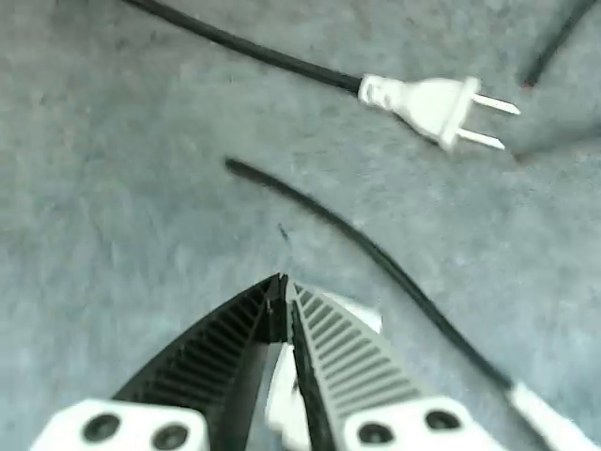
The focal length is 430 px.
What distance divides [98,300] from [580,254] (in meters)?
0.183

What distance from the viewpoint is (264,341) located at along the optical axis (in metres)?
0.117

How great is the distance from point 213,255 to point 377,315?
6.8 cm

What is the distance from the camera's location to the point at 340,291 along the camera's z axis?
0.161 meters

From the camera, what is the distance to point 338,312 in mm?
110

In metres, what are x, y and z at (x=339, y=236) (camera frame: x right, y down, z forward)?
(0.017, 0.006, 0.160)

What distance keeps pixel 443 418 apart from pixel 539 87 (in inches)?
4.85

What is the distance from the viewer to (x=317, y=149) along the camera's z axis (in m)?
0.161

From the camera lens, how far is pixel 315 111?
0.161 metres

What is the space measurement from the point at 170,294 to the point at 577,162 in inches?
6.20

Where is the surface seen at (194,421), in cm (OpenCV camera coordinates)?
(-1.7, 3.4, 7.3)

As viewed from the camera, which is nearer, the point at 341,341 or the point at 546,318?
the point at 341,341

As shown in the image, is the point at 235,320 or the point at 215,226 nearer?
the point at 235,320

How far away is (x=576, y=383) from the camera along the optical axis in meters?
0.147

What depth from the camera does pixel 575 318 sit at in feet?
0.485

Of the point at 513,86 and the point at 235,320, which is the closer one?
the point at 235,320

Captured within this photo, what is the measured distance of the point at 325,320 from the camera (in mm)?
106
